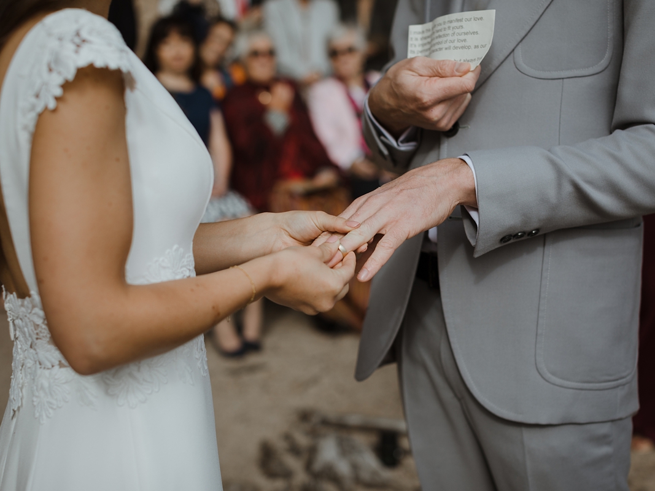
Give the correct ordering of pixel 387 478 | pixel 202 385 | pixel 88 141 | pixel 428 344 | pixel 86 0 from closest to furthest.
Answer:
1. pixel 88 141
2. pixel 86 0
3. pixel 202 385
4. pixel 428 344
5. pixel 387 478

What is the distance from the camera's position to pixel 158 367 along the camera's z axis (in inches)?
36.4

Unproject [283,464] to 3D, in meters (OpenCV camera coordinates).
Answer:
(-0.21, 1.06, 2.53)

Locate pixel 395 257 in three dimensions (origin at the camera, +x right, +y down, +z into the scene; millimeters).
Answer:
(175, 31, 1332)

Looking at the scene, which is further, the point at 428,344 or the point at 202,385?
the point at 428,344

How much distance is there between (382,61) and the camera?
584 cm

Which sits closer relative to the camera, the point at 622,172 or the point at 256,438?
the point at 622,172

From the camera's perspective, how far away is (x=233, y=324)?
4046 millimetres

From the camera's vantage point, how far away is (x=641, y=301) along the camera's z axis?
8.71 ft

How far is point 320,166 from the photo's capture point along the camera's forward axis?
4.27 meters

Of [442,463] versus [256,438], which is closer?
[442,463]

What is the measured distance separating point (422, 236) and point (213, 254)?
18.8 inches

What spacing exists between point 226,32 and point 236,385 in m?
2.80

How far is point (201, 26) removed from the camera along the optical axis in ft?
14.0

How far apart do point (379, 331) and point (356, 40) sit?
3.93 m

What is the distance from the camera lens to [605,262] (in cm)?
104

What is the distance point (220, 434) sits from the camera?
2818mm

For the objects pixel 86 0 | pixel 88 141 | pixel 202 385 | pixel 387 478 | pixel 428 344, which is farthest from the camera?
pixel 387 478

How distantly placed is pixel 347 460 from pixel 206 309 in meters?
1.97

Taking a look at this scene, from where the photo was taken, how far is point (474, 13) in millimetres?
1044

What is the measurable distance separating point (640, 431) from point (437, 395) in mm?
2040

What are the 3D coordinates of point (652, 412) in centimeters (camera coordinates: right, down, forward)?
(167, 86, 263)

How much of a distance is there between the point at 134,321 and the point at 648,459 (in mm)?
2723
